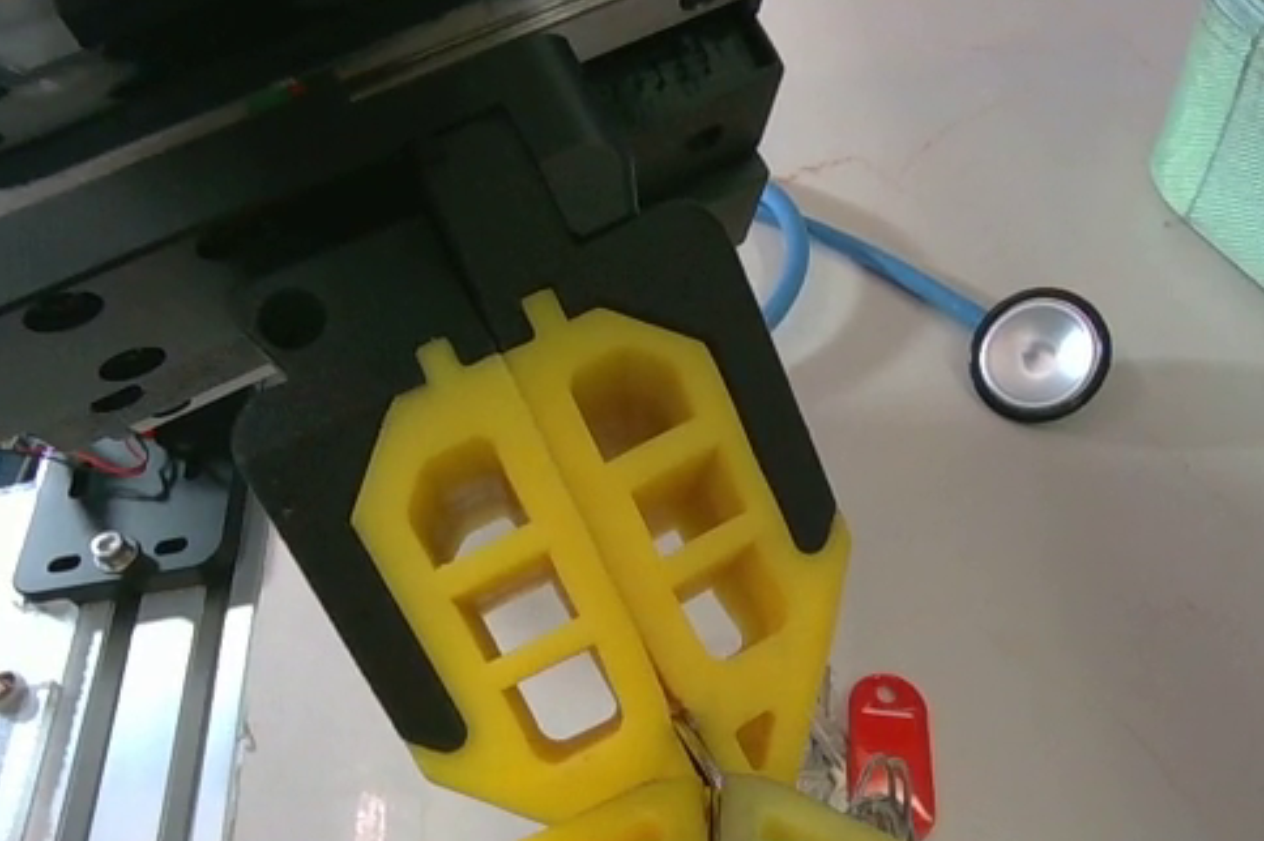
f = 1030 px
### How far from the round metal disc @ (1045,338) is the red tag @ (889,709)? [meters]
About 0.139 meters.

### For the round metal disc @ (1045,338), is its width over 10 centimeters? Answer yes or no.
No.

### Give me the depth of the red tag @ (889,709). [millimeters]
About 279 millimeters.

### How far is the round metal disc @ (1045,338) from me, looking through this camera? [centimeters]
About 33.9 centimeters.

